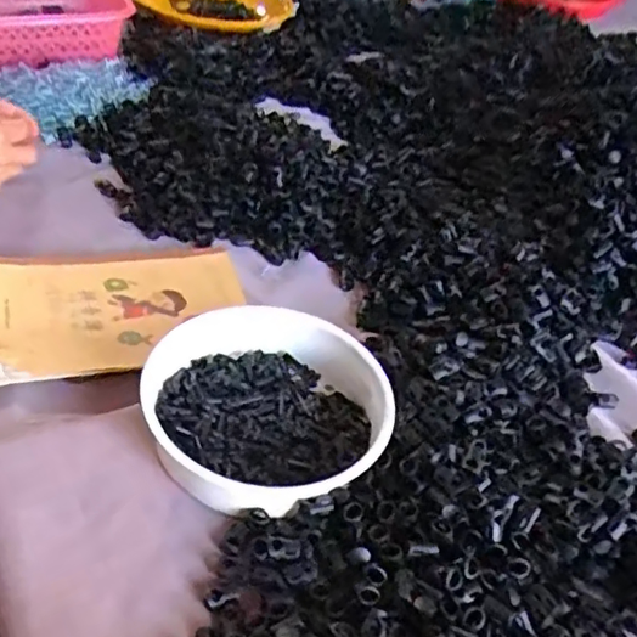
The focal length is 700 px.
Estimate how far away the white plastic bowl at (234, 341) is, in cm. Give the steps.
Endpoints: (141, 411), (395, 411)
True size ~ 17.3 cm
Size in pixels = 395 - 141 = 254 px
Depth = focal length * true size / size in pixels = 700 * 17.3 / 254 = 47.7 cm
